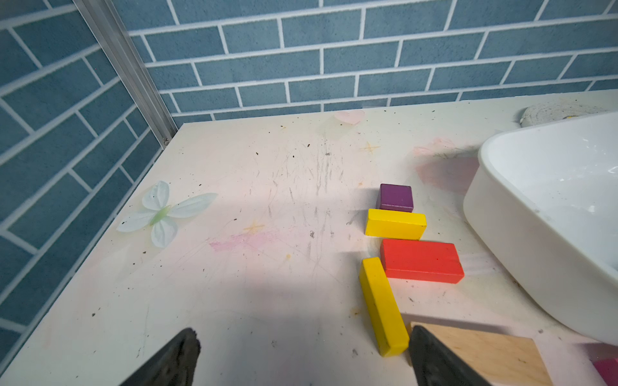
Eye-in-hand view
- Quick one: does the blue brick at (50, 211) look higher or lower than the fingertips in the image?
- higher
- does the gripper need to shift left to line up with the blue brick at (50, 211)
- yes
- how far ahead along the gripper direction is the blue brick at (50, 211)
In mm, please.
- 170 millimetres
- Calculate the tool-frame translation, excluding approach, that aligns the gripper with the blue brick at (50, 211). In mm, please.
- left: 306 millimetres, then down: 34 millimetres
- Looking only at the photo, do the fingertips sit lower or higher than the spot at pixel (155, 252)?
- lower
